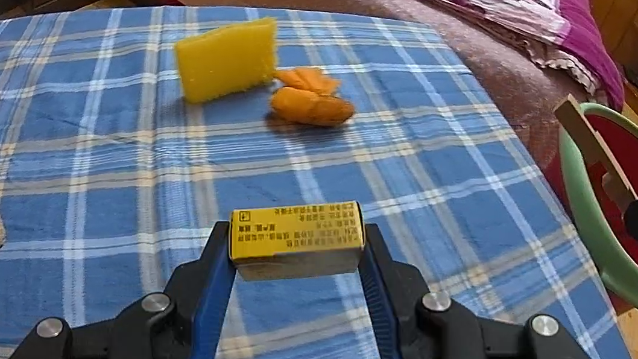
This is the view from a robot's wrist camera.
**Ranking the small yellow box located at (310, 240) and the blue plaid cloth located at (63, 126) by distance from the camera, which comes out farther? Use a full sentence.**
Seen from the camera, of the small yellow box located at (310, 240) and the blue plaid cloth located at (63, 126) the further one is the blue plaid cloth.

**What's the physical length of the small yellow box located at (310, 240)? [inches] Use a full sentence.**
Lengthwise, the small yellow box located at (310, 240) comes in at around 1.6 in.

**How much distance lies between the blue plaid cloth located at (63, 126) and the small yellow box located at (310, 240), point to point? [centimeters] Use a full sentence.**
The distance from the blue plaid cloth located at (63, 126) to the small yellow box located at (310, 240) is 23.0 cm.

